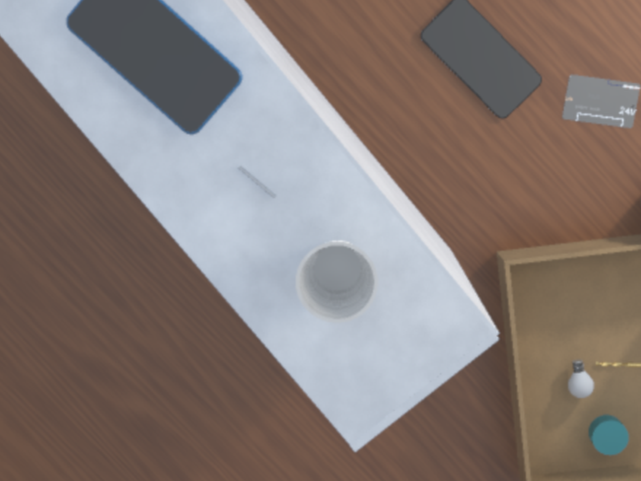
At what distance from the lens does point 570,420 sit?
151.7 centimetres

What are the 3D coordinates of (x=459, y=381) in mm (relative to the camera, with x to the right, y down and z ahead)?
(177, 179, 1517)

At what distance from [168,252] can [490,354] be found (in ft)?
1.41

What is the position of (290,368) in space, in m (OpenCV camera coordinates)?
(-0.026, 0.111, 1.026)

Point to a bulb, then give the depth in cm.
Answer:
[580, 381], 148.1 cm

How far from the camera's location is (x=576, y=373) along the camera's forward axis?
4.879ft

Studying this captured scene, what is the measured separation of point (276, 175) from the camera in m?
1.00

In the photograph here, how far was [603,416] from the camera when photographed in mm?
1511

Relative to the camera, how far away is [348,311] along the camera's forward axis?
3.128 ft

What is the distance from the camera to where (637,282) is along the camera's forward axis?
1.49 m

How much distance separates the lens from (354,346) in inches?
40.25

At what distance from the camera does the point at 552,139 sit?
1.47 m

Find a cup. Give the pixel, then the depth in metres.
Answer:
(337, 282), 1.011 metres

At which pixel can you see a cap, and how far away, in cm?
(608, 435), 149.2 cm

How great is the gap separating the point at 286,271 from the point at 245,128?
4.96 inches
